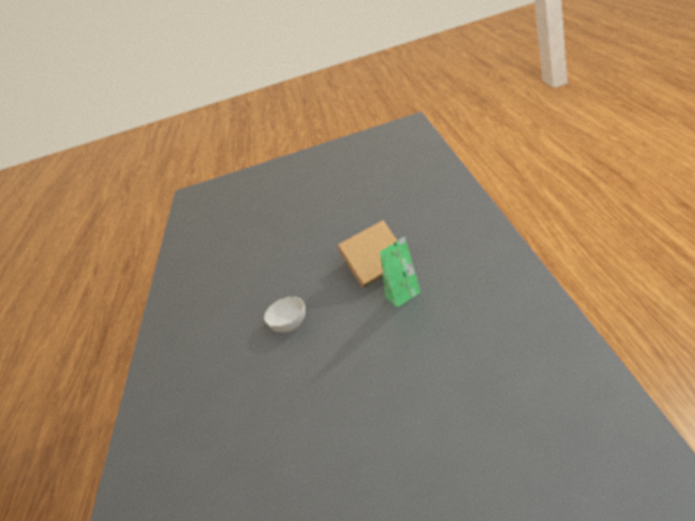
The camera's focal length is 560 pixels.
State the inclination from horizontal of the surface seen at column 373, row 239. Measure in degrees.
37 degrees
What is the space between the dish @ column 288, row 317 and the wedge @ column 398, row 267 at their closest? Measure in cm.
16 centimetres
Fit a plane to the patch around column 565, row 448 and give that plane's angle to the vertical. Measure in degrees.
90 degrees
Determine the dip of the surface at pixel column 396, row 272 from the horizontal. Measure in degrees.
90 degrees
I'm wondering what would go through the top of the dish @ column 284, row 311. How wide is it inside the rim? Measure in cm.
8 centimetres
